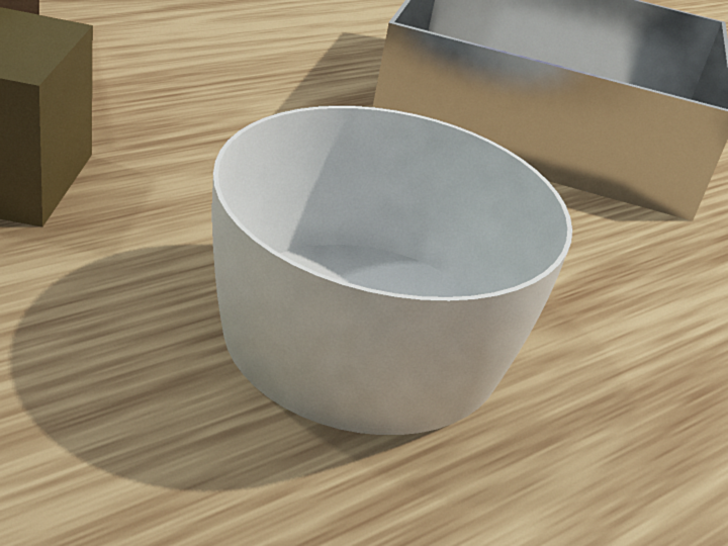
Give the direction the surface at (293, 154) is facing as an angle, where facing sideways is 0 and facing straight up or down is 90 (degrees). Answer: 5 degrees
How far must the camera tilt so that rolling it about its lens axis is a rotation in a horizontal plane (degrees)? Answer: 55 degrees
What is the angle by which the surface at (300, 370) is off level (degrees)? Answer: 81 degrees
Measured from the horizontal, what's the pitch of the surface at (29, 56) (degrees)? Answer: 0 degrees
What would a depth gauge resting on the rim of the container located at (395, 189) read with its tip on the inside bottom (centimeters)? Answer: 4.7 cm
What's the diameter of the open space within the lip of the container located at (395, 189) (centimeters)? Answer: 9.6 cm
